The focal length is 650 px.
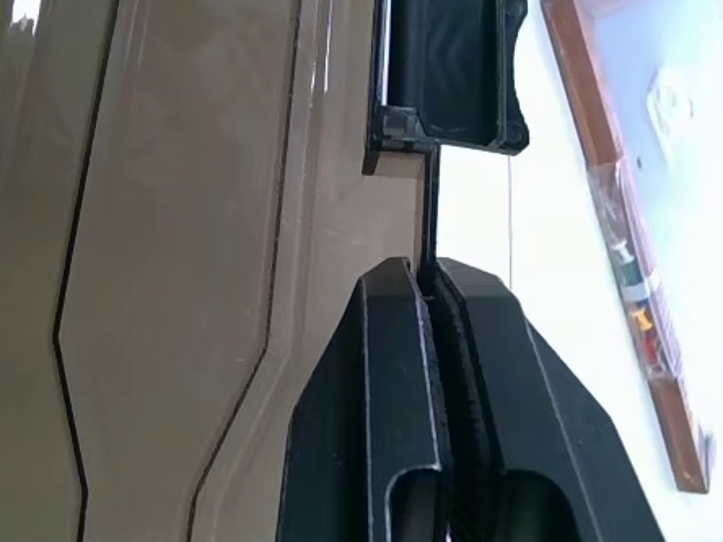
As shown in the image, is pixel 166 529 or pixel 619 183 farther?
pixel 619 183

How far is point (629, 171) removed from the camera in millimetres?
363

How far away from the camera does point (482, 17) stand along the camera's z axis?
4.06 inches

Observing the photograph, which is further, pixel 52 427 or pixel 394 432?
pixel 52 427

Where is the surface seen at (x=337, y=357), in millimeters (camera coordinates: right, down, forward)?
(-3, 9, 72)

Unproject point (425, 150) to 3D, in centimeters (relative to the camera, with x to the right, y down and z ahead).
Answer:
(1.0, -1.9, 10.0)

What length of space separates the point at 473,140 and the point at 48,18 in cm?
9.5

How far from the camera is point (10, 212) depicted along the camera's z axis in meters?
0.121

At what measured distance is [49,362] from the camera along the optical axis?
119 mm

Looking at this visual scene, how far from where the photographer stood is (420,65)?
97mm

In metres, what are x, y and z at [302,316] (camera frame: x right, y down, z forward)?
(-0.013, 0.009, 0.135)

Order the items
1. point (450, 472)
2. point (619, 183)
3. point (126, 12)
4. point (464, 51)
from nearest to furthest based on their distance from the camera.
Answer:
point (450, 472) < point (464, 51) < point (126, 12) < point (619, 183)

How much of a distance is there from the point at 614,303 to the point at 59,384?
316 millimetres

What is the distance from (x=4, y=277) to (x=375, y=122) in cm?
7.8

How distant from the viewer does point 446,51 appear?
0.100 m

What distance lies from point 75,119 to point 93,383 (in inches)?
2.17

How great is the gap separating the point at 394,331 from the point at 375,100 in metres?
0.041

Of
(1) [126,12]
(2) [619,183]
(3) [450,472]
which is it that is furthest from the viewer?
(2) [619,183]

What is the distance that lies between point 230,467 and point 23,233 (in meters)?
0.061

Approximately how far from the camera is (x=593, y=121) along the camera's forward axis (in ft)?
1.167

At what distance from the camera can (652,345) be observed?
0.373 meters

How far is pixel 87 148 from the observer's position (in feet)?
0.427

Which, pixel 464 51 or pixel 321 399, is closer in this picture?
pixel 321 399
